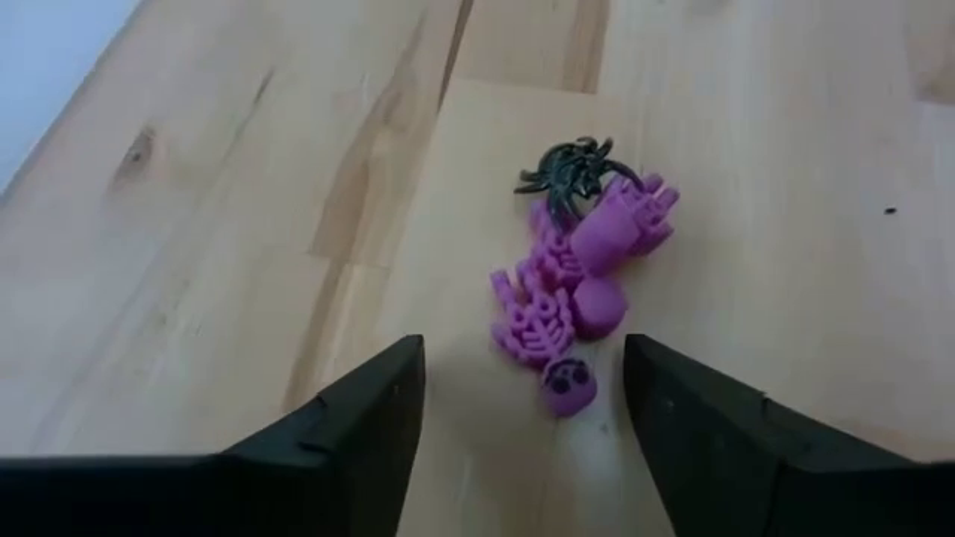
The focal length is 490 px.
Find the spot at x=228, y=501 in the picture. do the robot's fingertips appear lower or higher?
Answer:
In the picture, the robot's fingertips appear higher than the spot at x=228, y=501.
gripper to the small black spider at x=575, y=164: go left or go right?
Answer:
Confirmed: right.
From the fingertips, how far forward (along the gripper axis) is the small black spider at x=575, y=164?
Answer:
That'd be 2.3 centimetres.
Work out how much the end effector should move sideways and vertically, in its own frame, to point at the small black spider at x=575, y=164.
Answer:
Shift 1.2 centimetres to the right and 4.0 centimetres up.
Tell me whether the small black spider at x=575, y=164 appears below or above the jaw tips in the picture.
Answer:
The small black spider at x=575, y=164 appears above the jaw tips in the picture.
